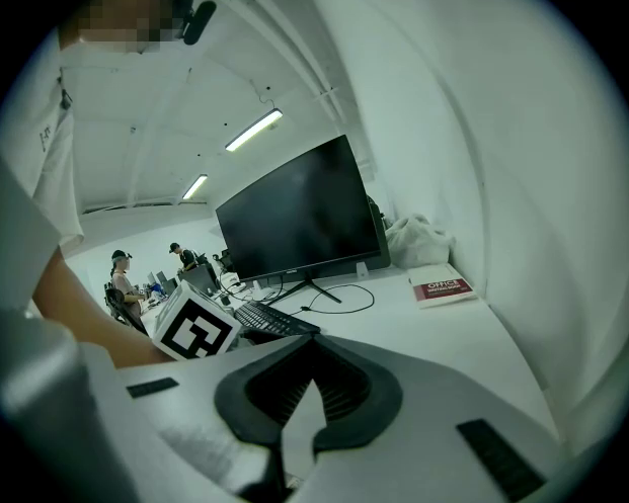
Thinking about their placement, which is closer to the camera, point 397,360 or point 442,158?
point 397,360

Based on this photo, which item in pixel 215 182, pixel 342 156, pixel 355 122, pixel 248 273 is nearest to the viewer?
pixel 342 156

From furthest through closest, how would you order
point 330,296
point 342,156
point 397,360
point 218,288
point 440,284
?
point 218,288, point 330,296, point 342,156, point 440,284, point 397,360

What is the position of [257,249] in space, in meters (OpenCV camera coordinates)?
(-0.218, -0.008, 0.571)

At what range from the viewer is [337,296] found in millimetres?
484

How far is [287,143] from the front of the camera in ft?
9.415

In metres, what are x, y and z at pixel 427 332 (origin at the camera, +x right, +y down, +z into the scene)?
(0.214, 0.152, 0.227)

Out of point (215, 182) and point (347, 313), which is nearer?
point (347, 313)

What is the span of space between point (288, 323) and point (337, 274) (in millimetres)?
303

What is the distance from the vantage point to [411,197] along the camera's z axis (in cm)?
86.4

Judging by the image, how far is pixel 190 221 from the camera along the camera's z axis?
3883 millimetres

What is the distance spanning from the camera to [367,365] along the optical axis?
0.062m

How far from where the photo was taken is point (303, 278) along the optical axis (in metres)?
0.677

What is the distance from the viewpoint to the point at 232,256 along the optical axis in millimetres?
637

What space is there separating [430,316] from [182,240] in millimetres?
5253

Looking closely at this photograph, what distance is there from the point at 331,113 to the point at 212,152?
8.449ft

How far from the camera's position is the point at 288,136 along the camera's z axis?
9.217 feet

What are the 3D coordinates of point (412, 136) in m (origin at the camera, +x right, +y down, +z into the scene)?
(0.406, -0.486, 0.487)

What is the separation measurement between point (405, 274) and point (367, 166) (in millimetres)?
3072

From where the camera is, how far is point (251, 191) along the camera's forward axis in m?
0.513

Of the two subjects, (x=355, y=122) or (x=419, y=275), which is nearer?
(x=419, y=275)

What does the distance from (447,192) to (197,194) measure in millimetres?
5575

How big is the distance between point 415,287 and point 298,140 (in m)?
3.467
